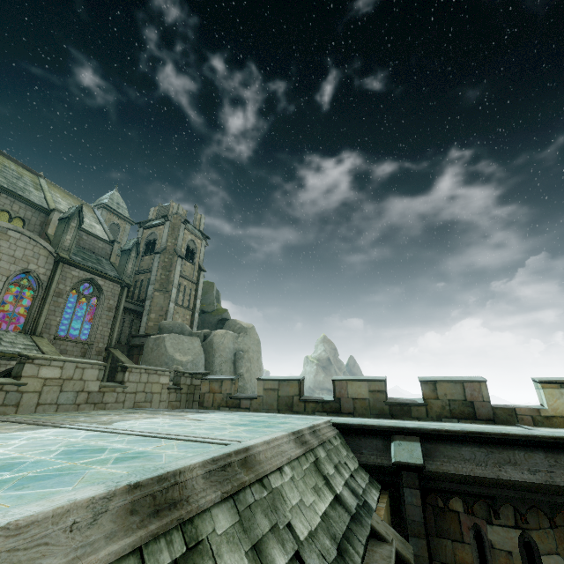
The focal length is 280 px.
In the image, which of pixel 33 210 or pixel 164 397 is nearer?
pixel 164 397

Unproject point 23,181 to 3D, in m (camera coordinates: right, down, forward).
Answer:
(-23.85, -9.30, 26.00)

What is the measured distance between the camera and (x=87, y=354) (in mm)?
23938

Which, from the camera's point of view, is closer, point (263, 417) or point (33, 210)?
point (263, 417)

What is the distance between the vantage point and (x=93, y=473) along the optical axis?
2.80 m

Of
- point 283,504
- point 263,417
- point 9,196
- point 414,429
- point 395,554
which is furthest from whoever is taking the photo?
point 9,196

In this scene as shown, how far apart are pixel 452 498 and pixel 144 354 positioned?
25.5 meters

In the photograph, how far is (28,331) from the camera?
65.8 ft

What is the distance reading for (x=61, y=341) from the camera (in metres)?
22.3

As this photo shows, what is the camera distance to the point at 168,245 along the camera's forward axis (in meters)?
32.3

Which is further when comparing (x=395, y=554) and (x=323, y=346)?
(x=323, y=346)

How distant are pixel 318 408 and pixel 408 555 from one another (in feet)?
24.0

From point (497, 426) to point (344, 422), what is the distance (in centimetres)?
537

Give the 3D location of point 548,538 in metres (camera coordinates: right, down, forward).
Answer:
(6.04, 5.82, 6.39)

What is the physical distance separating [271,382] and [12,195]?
26.0 m

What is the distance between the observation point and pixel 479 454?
726 cm

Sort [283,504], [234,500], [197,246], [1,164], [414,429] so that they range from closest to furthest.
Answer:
[234,500] < [283,504] < [414,429] < [1,164] < [197,246]

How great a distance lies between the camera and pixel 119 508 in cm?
225

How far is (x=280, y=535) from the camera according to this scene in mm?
3484

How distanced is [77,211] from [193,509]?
28.1 metres

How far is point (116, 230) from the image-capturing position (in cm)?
4306

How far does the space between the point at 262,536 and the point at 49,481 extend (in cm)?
228

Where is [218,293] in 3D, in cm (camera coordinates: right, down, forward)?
(-905, 171, 4050)
